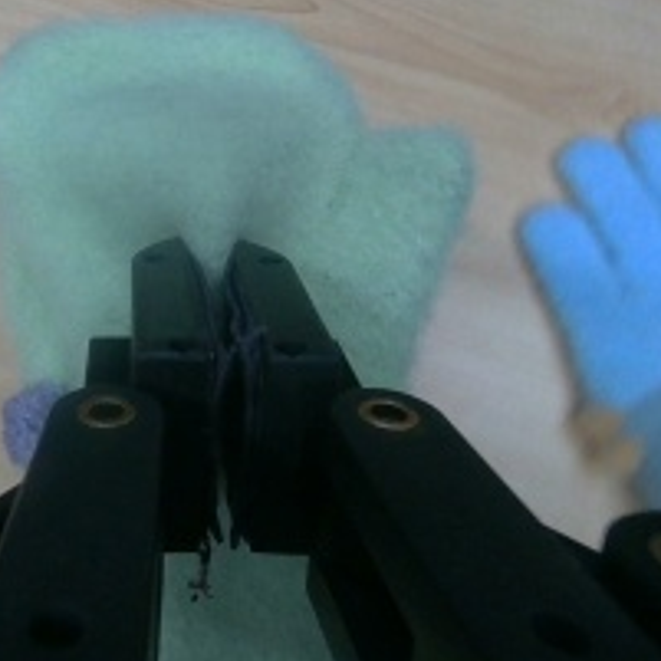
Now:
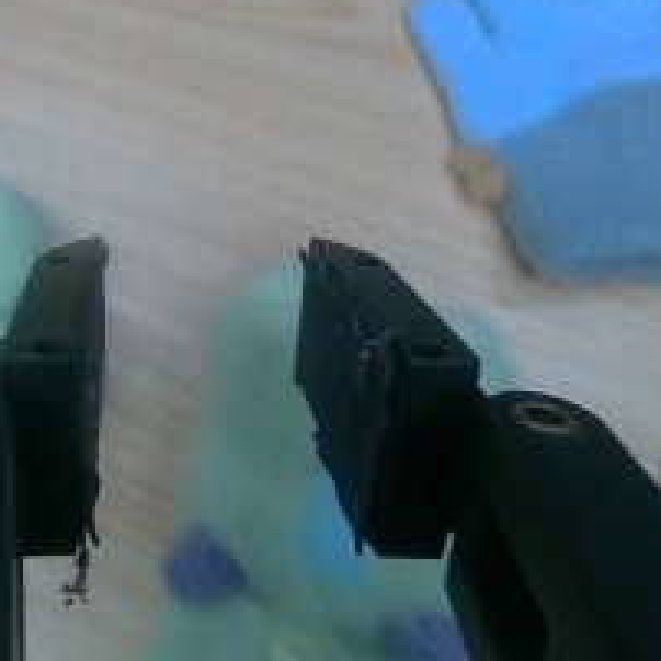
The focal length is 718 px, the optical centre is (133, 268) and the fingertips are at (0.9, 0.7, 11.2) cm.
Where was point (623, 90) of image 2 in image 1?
out of view
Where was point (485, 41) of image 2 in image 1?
[609, 273]
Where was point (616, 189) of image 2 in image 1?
out of view
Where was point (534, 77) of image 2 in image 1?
out of view
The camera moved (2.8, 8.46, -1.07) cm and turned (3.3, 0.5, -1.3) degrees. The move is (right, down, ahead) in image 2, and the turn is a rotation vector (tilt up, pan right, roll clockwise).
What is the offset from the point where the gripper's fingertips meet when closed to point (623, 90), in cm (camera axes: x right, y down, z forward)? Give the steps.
Same point in image 1: out of view, so can't triangulate
Estimated depth ~ 19.8 cm
Right of the camera ~ 13.7 cm
Down from the camera ~ -5.0 cm
Offset = (right, down, depth) - fingertips = (13.7, -5.0, 19.8) - (0.9, 0.7, 11.2) = (12.8, -5.7, 8.6) cm
Between the fingers? no
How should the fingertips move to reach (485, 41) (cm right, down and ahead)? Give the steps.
Same point in image 1: (609, 273)
Lens distortion: small
Corrected for the turn = (609, 273) rotated by (-3.3, -0.5, 1.3) degrees = (600, 325)
Parallax in y = 325 - 41 = 284 px
Pixels from centre = 325 - 268 = 57 px
Depth = (focal length * move down - pixels from centre * move ahead) / parallax = (718 * 8.46 - 57 * (-1.07)) / 284 = (6074.28 - (-60.99)) / 284 = 6135.27 / 284 = 21.6 cm
Right of the camera = (x - centre x) * depth / focal length = (485 - 133) * 21.6 / 718 = 10.6 cm
Down from the camera = (y - centre y) * depth / focal length = (41 - 268) * 21.6 / 718 = -6.8 cm
Offset = (right, down, depth) - fingertips = (10.6, -6.8, 21.6) - (0.9, 0.7, 11.2) = (9.7, -7.5, 10.4) cm
Between the fingers? no
